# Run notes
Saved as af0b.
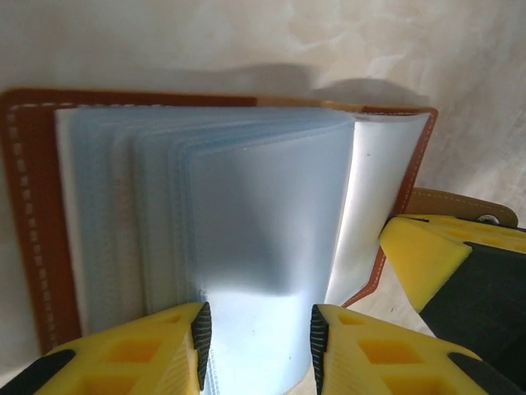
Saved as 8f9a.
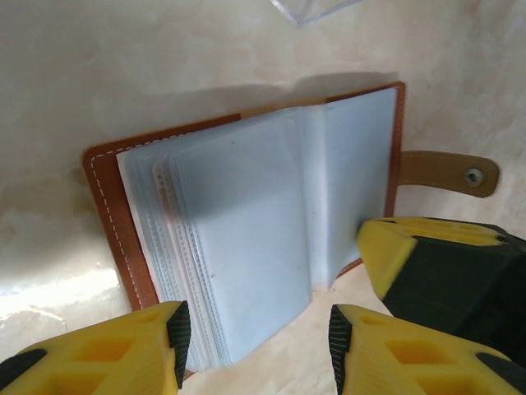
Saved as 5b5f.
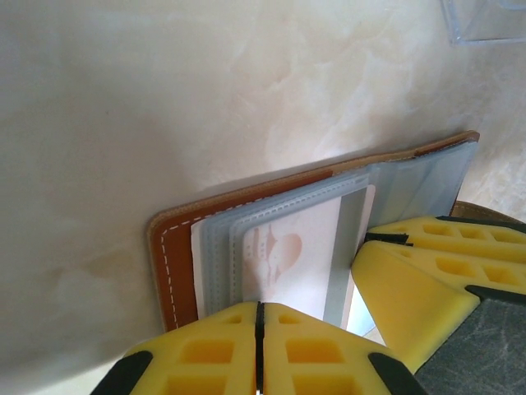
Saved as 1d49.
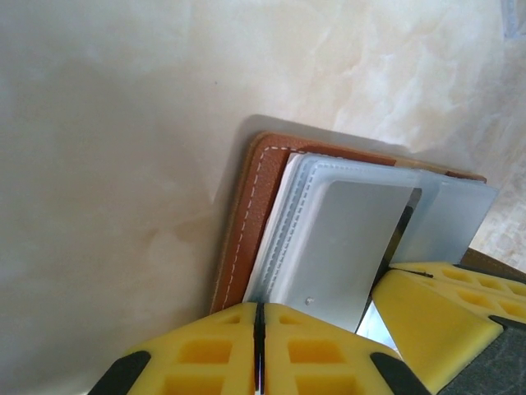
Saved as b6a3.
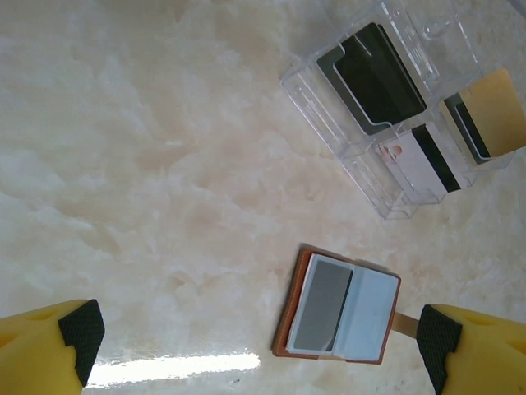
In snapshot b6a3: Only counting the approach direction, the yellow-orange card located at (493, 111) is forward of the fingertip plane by 9 in.
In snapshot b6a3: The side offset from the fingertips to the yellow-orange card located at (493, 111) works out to 8 in to the right.
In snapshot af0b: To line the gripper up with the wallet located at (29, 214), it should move 2 in to the left and 2 in up.
